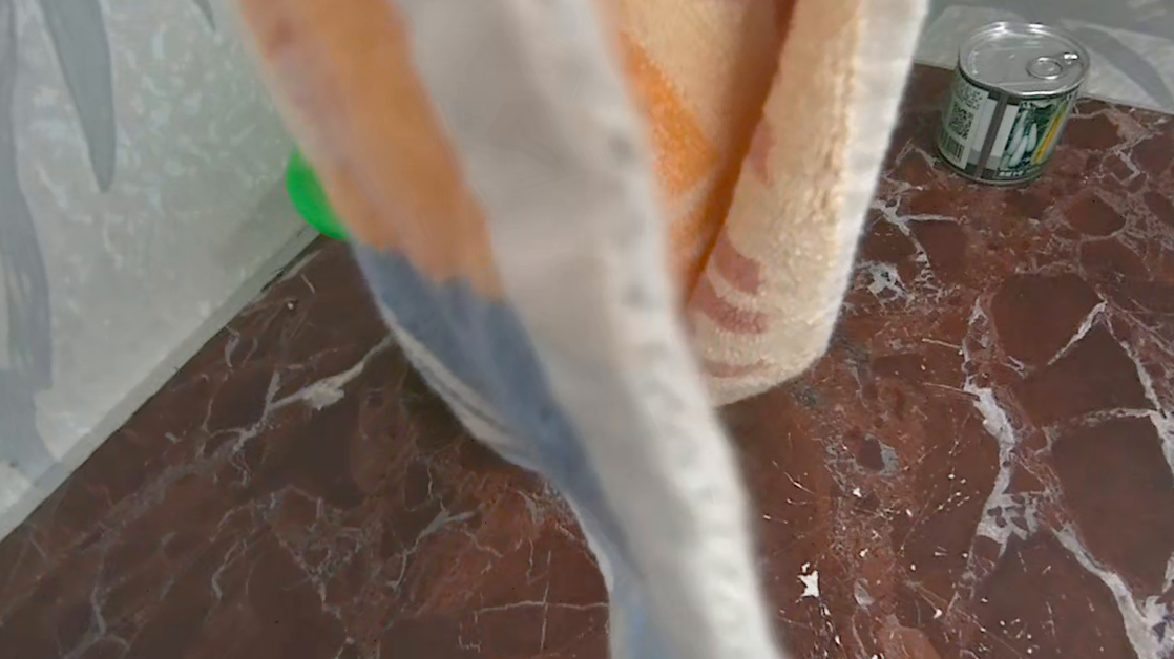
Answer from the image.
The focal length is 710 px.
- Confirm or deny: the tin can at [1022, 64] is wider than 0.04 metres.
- Yes
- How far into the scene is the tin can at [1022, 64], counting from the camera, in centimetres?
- 43.6 centimetres
